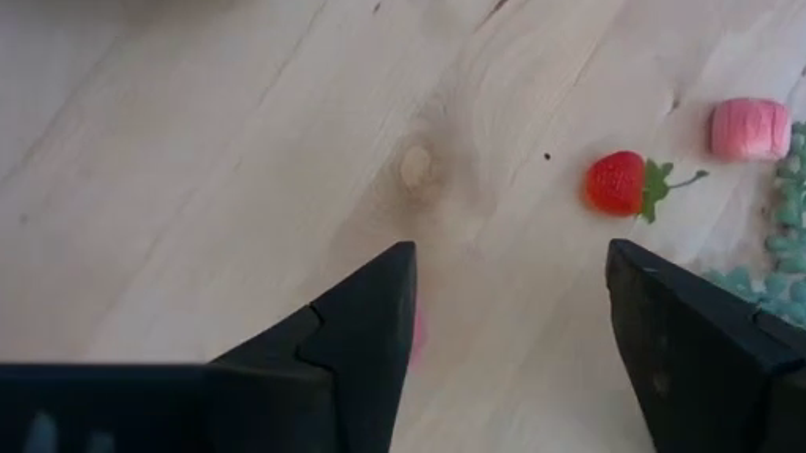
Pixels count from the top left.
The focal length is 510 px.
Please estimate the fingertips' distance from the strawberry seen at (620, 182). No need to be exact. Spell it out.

eleven centimetres

